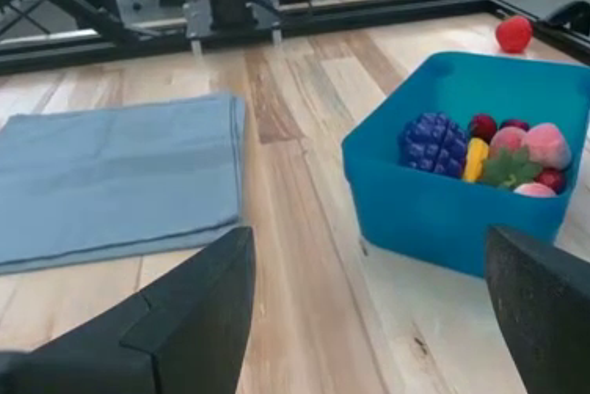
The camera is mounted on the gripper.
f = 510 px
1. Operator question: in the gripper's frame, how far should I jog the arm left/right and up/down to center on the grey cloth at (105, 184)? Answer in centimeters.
left by 18.1 cm, then down by 10.6 cm
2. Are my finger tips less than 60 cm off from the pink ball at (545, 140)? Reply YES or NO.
YES
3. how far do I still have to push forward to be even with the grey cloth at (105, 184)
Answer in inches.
10.6 in
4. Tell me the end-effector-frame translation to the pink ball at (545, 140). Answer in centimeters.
right by 13.9 cm, then down by 5.4 cm, then forward by 22.5 cm
